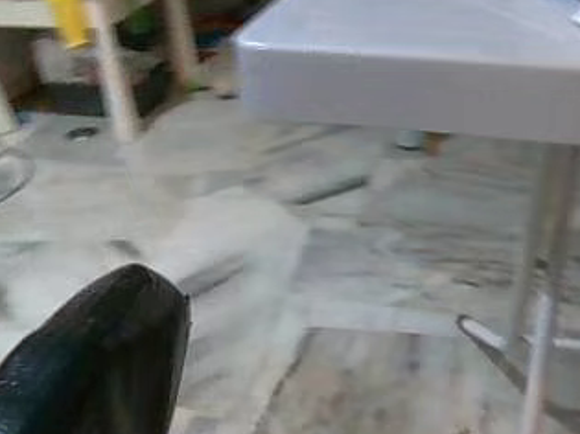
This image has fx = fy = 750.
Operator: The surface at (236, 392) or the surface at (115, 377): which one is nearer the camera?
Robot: The surface at (115, 377) is nearer.
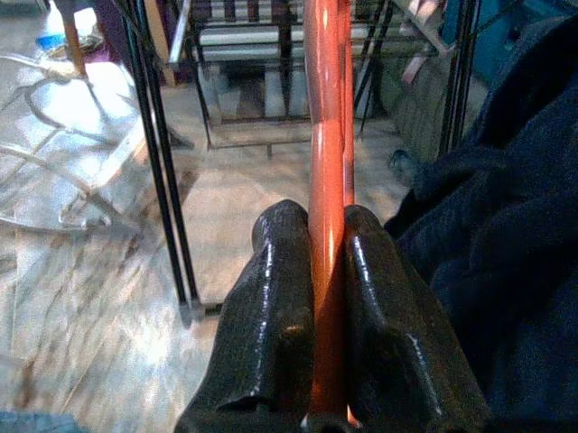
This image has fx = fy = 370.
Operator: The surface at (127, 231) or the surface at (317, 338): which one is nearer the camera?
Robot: The surface at (317, 338) is nearer.
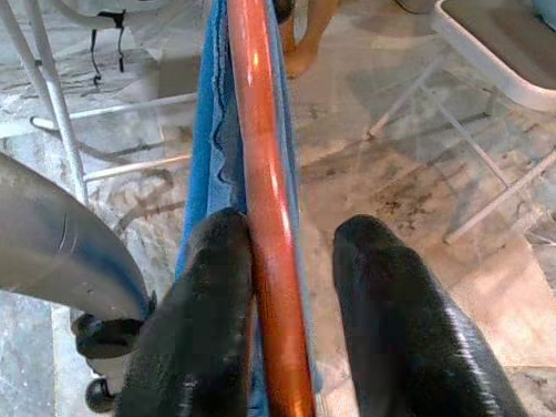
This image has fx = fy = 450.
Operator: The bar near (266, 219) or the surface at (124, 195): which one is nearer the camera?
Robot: The bar near (266, 219) is nearer.
